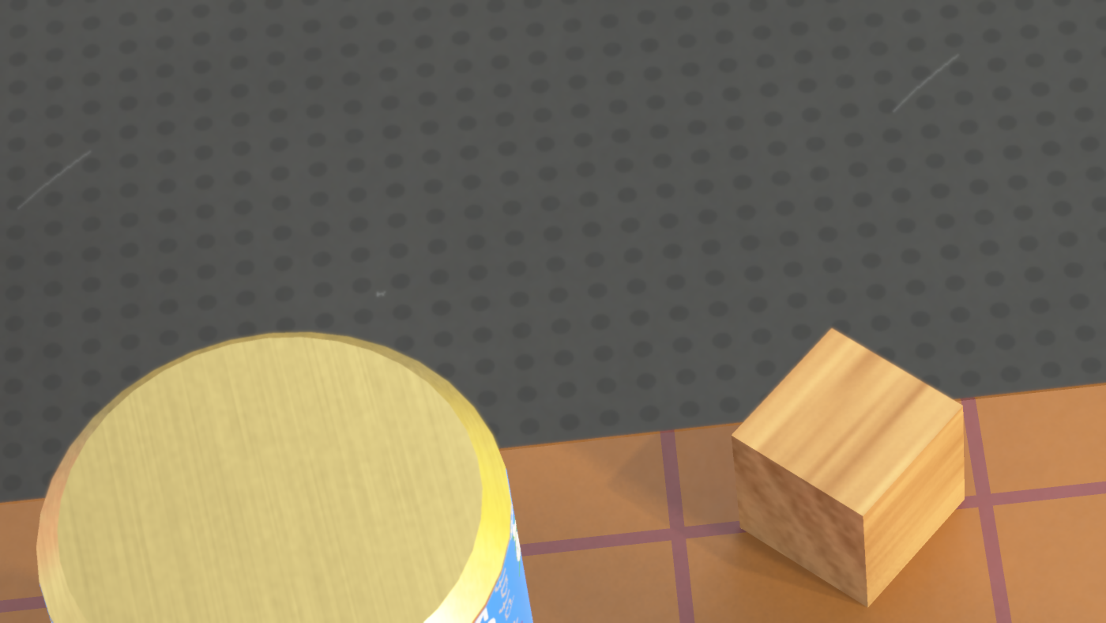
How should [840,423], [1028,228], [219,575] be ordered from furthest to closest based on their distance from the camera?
1. [1028,228]
2. [840,423]
3. [219,575]

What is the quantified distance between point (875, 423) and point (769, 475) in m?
0.021

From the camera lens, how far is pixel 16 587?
76.0cm

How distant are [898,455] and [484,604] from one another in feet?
0.416

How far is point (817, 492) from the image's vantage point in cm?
72.3

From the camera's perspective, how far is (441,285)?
1.607 m

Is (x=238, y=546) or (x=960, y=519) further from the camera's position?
(x=960, y=519)

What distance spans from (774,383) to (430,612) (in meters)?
0.953

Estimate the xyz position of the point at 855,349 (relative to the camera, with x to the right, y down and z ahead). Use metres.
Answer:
(0.055, 0.007, 0.739)

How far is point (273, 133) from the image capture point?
5.450 feet

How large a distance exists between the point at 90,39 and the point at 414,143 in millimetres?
152

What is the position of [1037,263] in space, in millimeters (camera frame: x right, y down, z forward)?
(188, -18, 1587)

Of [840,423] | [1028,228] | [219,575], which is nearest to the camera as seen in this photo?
[219,575]

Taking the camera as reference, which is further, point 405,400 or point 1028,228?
point 1028,228

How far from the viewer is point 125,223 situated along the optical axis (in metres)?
1.640

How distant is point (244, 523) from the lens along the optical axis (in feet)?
2.065

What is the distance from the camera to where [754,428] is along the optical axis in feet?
2.397

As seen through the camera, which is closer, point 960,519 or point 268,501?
point 268,501

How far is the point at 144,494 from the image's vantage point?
2.081 feet

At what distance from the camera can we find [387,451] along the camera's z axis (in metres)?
0.635

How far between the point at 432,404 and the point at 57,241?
3.328ft

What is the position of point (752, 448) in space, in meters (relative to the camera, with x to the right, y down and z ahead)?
(0.035, 0.024, 0.728)
